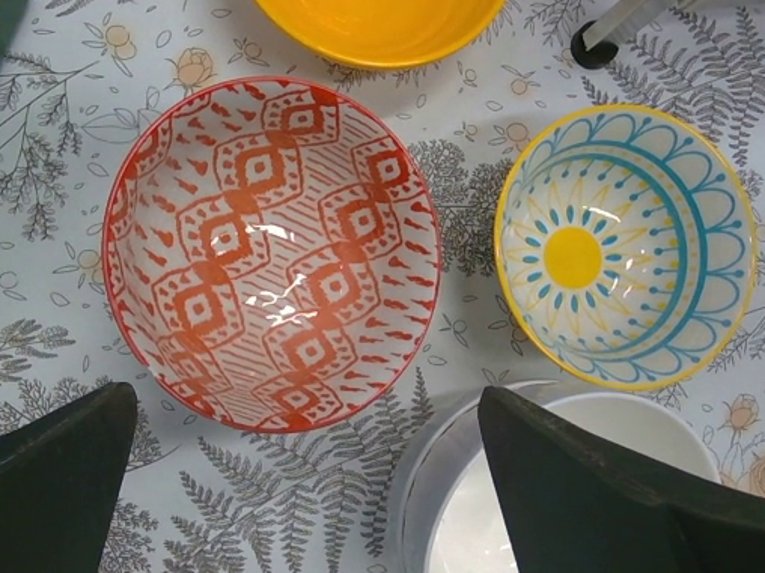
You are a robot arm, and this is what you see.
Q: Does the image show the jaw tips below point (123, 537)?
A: No
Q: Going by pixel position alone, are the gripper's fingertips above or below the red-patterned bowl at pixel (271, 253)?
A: Below
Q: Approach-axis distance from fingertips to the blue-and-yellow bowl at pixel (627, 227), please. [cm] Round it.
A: 14 cm
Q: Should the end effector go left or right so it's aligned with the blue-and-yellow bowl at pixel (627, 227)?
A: Right
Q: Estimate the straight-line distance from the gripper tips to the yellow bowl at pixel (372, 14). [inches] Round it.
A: 8 in
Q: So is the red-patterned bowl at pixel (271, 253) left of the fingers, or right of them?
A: Left
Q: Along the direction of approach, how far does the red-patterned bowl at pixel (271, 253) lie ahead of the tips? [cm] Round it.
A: 10 cm
